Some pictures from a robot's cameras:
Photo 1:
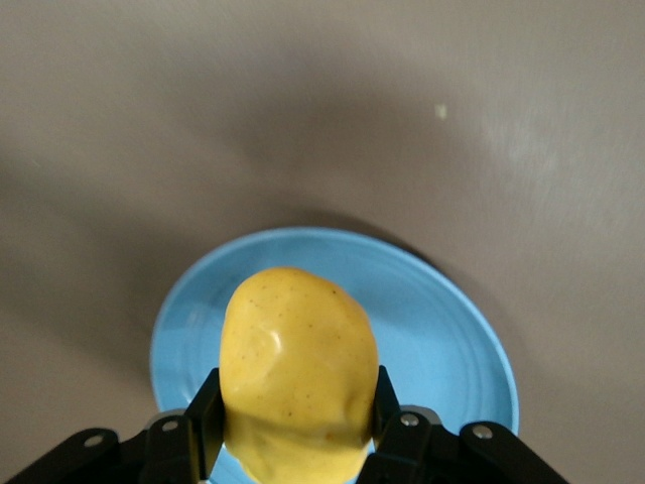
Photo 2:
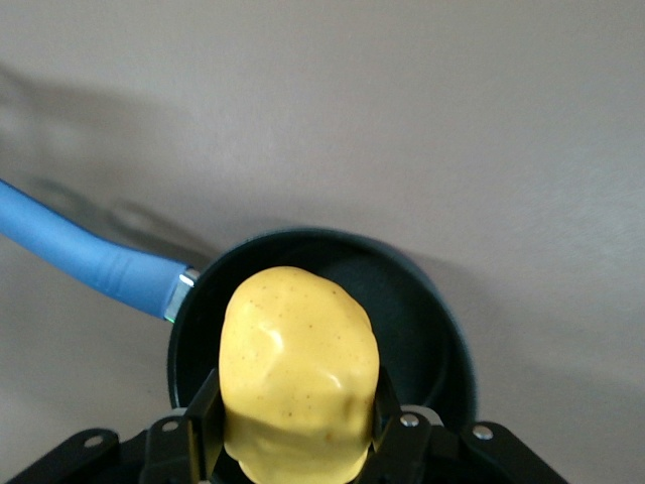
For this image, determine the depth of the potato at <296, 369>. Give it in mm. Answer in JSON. {"answer_mm": 123}
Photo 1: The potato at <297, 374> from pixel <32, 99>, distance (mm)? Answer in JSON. {"answer_mm": 222}
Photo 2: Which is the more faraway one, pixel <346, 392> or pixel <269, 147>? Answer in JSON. {"answer": "pixel <269, 147>"}
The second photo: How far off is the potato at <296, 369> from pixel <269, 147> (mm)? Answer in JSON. {"answer_mm": 201}
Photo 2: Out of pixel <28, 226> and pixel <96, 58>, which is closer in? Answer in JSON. {"answer": "pixel <28, 226>"}
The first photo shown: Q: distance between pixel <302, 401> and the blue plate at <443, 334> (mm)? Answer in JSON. {"answer_mm": 99}
